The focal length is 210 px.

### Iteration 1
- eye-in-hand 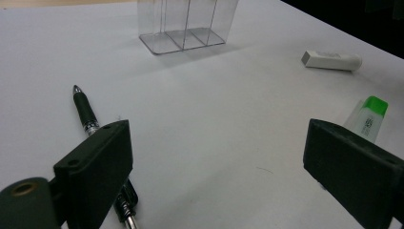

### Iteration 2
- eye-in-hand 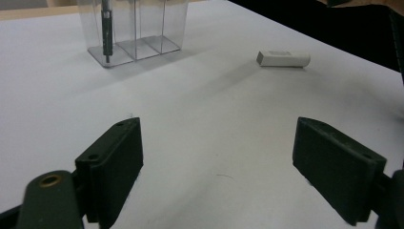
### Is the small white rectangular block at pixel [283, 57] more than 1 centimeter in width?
Yes

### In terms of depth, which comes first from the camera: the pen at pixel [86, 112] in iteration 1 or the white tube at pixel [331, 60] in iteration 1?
pen

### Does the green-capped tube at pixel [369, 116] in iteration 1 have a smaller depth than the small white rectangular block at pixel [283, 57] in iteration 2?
Yes

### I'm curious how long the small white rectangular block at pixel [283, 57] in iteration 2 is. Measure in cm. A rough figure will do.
9

